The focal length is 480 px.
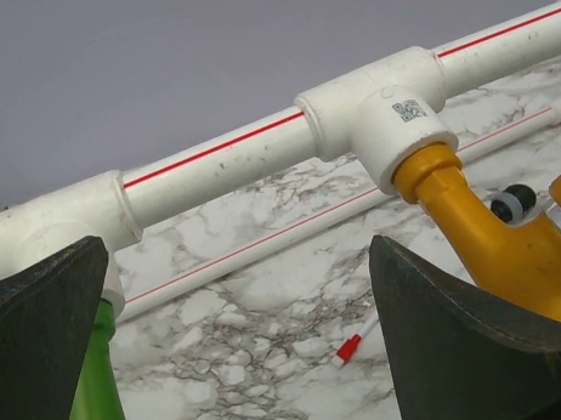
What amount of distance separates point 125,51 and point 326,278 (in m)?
0.383

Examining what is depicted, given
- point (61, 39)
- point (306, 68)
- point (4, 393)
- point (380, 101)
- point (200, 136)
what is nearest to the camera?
point (4, 393)

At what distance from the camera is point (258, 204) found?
2.217 feet

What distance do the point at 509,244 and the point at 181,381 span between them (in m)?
0.454

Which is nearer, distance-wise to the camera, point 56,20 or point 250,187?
point 56,20

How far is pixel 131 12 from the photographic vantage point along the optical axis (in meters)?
0.552

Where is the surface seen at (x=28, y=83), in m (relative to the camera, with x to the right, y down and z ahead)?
(-0.327, -0.165, 0.593)

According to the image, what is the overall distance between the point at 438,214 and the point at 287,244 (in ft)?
1.454

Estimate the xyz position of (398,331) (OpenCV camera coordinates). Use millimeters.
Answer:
(30, 31, 123)

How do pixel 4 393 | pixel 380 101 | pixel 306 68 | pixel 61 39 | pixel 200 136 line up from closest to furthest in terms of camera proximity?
pixel 4 393 → pixel 380 101 → pixel 61 39 → pixel 306 68 → pixel 200 136

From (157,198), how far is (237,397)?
38.7 cm

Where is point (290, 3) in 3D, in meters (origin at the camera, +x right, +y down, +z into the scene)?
(0.013, -0.263, 0.593)

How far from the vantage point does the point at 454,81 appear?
0.713 ft

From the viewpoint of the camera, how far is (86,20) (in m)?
0.545

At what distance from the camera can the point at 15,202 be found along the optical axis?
0.752 metres

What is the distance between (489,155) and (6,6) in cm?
64.3

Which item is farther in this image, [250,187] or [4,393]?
[250,187]

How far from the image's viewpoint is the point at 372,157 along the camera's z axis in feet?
0.660

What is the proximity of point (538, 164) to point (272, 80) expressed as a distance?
0.384 metres

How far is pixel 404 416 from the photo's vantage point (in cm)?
12.1

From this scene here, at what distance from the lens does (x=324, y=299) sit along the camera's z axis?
0.578 metres

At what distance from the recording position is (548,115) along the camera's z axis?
2.266 ft

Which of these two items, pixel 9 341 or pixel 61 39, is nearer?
pixel 9 341
